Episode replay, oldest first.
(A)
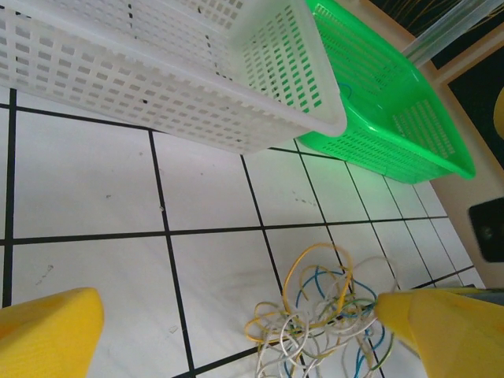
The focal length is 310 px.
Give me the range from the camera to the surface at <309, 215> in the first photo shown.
approx. 36.0 cm
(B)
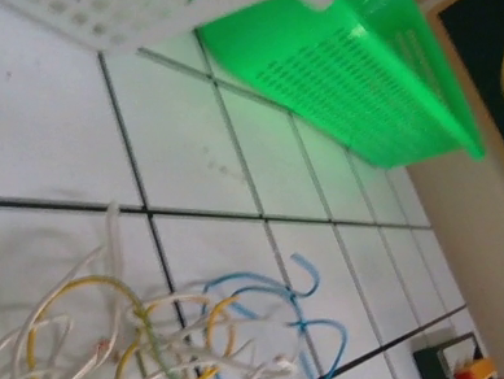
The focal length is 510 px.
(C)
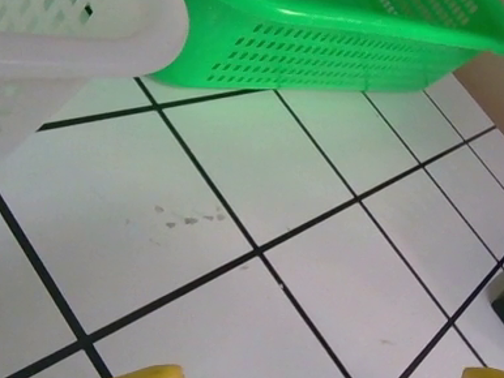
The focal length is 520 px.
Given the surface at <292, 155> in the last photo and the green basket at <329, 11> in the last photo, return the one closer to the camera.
the green basket at <329, 11> in the last photo
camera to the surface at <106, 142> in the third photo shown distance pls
approx. 26.6 cm
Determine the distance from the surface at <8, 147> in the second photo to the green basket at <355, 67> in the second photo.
approx. 24.2 cm
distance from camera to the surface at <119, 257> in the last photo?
approx. 23.3 cm
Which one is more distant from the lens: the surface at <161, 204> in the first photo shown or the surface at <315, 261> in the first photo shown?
the surface at <315, 261> in the first photo shown
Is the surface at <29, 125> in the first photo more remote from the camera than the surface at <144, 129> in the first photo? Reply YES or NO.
NO
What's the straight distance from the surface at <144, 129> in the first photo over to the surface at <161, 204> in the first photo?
approx. 7.3 cm
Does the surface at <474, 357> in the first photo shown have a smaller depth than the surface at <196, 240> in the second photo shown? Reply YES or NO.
YES
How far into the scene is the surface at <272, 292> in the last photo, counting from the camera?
approx. 26.2 cm
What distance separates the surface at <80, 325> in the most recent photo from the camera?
approx. 20.8 cm
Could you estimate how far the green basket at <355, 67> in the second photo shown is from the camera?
approx. 35.6 cm
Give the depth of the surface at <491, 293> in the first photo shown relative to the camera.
approx. 16.5 cm
